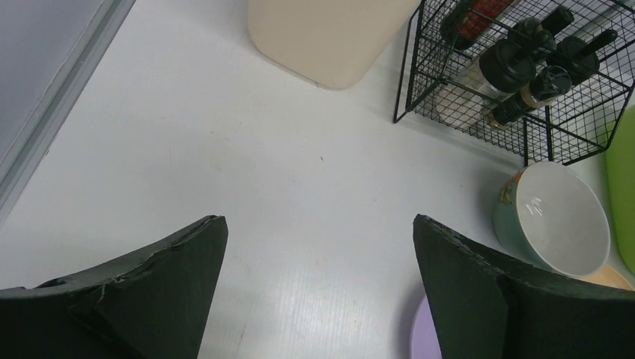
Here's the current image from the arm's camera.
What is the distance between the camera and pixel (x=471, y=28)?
approx. 471 mm
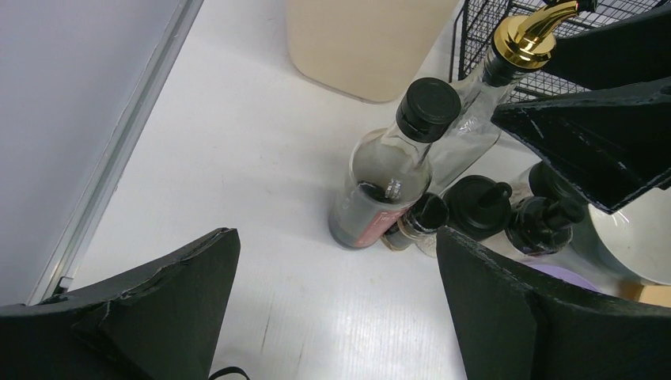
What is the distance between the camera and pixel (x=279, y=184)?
approx. 419 mm
